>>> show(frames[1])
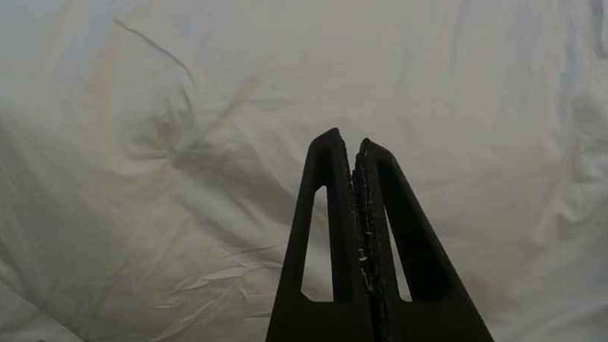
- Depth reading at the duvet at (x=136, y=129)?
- Approximately 37.8 centimetres.
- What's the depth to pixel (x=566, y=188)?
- Approximately 34.7 centimetres.
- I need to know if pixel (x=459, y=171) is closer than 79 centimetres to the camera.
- Yes.
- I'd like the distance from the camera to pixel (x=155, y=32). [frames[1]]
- Approximately 38.9 centimetres.
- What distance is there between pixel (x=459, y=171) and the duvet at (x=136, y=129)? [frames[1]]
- Approximately 24.5 centimetres.
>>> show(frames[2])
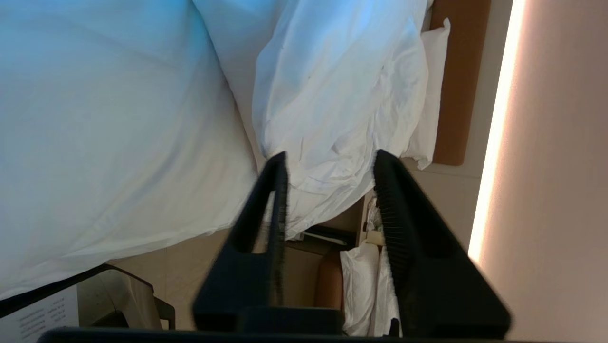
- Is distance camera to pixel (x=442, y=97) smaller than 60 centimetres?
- No.
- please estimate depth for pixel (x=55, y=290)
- Approximately 45.9 centimetres.
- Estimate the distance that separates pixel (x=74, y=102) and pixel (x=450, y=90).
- Approximately 174.1 centimetres.
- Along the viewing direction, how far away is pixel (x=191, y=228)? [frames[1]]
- Approximately 38.7 centimetres.
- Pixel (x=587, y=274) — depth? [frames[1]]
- Approximately 35.6 centimetres.
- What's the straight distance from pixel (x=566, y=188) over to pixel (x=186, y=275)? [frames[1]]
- Approximately 29.7 centimetres.
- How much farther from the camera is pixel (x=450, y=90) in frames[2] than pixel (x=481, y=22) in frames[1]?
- 122.3 centimetres.
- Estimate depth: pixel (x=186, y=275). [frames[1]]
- Approximately 38.8 centimetres.
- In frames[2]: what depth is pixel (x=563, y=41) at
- Approximately 142.7 centimetres.
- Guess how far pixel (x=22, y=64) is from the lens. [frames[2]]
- Approximately 12.7 centimetres.
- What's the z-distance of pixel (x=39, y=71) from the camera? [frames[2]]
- Approximately 13.2 centimetres.
